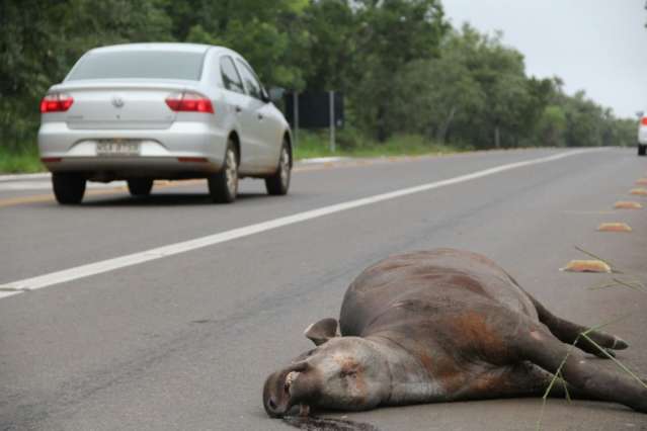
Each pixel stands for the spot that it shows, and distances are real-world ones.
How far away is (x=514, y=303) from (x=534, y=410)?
78cm

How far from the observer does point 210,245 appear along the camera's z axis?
19.6m

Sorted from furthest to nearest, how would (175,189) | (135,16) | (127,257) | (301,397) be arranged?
1. (135,16)
2. (175,189)
3. (127,257)
4. (301,397)

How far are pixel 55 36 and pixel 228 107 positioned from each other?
107 feet

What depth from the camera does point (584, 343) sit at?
1036cm

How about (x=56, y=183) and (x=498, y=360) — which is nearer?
(x=498, y=360)

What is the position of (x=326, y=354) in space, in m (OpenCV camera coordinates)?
(0.01, 0.40, 7.38)

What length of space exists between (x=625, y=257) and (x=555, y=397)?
32.0ft

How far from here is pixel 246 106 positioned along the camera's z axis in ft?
98.4

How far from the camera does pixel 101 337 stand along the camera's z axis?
457 inches

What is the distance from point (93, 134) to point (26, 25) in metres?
31.5

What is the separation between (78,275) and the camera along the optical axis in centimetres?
1603

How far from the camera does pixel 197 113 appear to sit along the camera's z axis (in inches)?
1077

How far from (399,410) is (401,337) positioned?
0.26 meters

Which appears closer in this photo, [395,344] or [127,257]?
[395,344]

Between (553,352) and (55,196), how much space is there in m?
21.3

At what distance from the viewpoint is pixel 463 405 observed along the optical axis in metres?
8.51

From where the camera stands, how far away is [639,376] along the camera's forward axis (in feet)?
29.2

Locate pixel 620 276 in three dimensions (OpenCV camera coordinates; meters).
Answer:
(1.86, 0.38, 16.02)

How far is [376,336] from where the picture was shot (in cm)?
815

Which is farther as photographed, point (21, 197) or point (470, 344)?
point (21, 197)

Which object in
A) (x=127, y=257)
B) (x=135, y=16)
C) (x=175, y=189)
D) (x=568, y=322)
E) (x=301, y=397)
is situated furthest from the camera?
(x=135, y=16)

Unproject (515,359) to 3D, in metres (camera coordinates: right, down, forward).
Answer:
(0.62, 0.46, 8.22)
